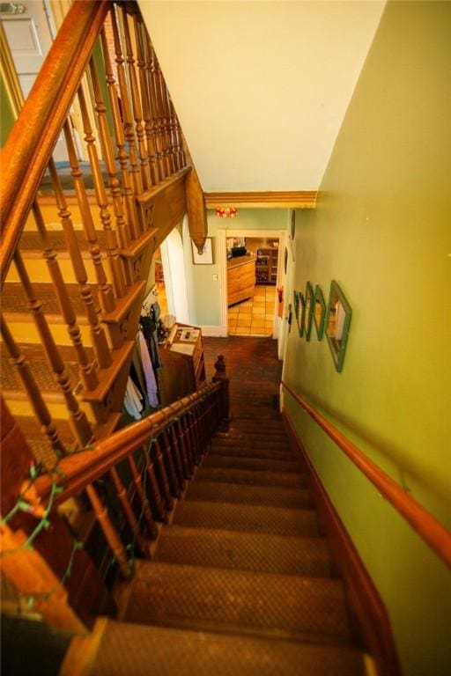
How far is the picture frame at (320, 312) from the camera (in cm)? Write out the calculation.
Edges: (320, 287), (318, 340)
Actual span ≈ 37.7 cm
Span in the image = √((320 - 318)² + (340 - 287)²) = 53 px
Focal length ≈ 320 px
Depth = focal length × actual span / span in the image = 320 × 37.7 / 53 = 227.6 cm
